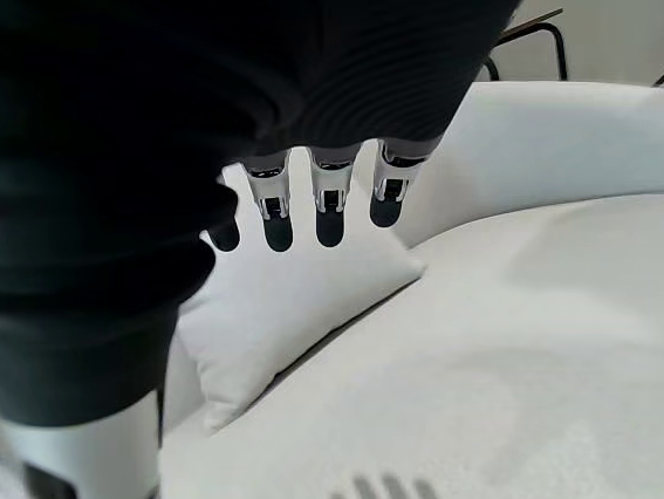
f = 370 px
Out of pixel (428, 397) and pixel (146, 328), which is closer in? pixel (146, 328)
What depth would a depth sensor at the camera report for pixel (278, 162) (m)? 0.145 m
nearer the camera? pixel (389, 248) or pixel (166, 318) pixel (166, 318)
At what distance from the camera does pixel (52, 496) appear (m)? 0.088 m
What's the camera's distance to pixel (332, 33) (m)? 0.066 m
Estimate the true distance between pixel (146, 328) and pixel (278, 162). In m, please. 0.099 m
